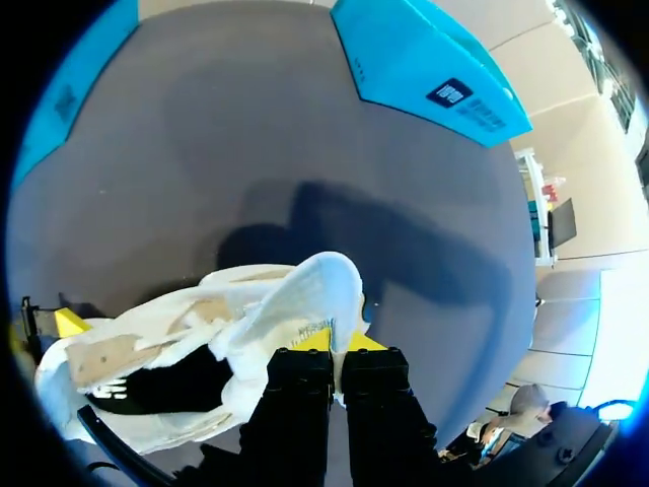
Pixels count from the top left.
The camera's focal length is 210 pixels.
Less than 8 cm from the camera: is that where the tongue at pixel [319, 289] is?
Nope
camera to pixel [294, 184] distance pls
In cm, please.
Approximately 18.1 cm
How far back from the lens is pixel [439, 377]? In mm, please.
Approximately 246 mm
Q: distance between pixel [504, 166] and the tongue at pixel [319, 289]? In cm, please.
Approximately 60.1 cm
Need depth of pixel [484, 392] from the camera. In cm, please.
Approximately 32.0 cm
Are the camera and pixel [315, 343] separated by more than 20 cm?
Nope
